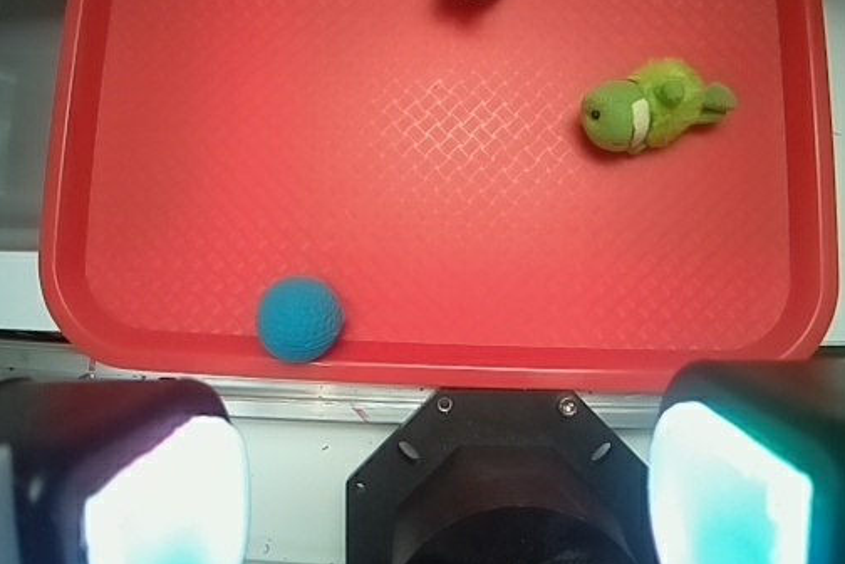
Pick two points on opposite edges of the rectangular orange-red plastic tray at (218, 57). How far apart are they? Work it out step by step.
Actual span ≈ 41.6 cm
Edges: (57, 96), (828, 115)
Apparent span = sqrt((828 - 57)^2 + (115 - 96)^2) = 771 px
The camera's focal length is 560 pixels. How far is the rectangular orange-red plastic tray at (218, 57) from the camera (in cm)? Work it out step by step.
Distance = focal length * actual span / apparent span = 560 * 41.6 / 771 = 30.2 cm
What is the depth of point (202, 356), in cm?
27.8
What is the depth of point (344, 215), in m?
0.295
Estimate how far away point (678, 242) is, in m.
0.292
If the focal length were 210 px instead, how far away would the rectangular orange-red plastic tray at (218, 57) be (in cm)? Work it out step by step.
Distance = focal length * actual span / apparent span = 210 * 41.6 / 771 = 11.3 cm
